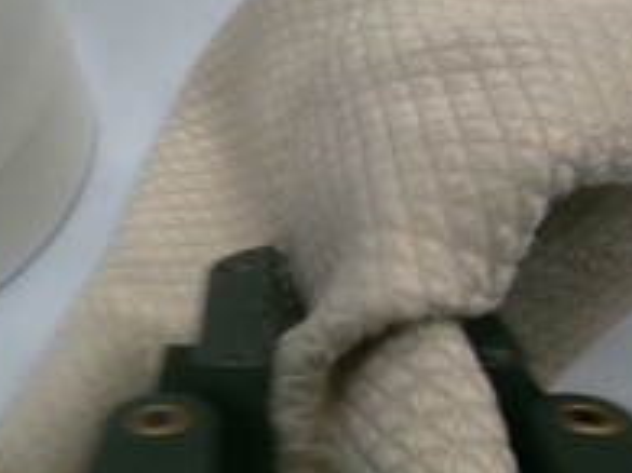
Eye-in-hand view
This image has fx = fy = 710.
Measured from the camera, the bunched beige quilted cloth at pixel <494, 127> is 3.3 inches away.
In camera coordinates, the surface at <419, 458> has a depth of 2.7 inches.
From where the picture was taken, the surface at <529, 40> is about 3.5 inches away.
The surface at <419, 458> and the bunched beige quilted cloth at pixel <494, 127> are 1.5 inches apart.
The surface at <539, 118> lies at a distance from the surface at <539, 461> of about 1.5 inches.
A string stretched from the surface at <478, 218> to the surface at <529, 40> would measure 0.9 inches.
